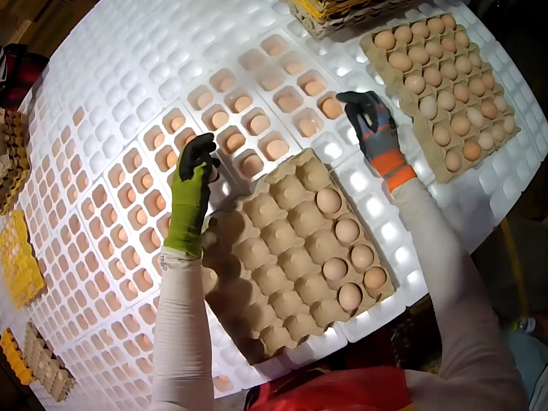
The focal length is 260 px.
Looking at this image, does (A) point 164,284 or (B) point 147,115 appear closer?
(A) point 164,284

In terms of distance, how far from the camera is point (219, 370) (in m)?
0.472

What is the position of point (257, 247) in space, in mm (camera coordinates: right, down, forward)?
(-27, 71, 433)

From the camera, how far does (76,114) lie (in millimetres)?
519

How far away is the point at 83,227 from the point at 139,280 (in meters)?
0.209

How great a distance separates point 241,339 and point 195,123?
41.0cm

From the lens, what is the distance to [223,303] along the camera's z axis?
0.414 metres

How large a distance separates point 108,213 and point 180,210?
305 millimetres

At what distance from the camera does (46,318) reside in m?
0.562

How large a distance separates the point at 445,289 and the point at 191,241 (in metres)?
0.369

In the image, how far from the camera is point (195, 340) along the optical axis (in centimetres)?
29.8

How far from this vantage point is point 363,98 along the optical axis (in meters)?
0.349

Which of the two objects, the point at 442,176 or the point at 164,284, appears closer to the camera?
the point at 164,284

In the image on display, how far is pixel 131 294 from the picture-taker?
504 millimetres

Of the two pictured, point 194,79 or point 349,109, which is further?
point 194,79

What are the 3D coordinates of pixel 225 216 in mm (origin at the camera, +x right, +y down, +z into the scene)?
(-81, 19, 421)

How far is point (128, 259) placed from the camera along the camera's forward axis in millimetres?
519

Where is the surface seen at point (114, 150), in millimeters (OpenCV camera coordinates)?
(-357, -127, 494)

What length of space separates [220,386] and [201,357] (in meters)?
0.282

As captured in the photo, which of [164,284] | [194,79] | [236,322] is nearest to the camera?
[164,284]

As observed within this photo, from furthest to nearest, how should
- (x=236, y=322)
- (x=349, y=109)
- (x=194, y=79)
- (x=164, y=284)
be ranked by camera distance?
(x=194, y=79)
(x=236, y=322)
(x=349, y=109)
(x=164, y=284)

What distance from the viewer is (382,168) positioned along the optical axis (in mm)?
363

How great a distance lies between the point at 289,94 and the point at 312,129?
87 millimetres
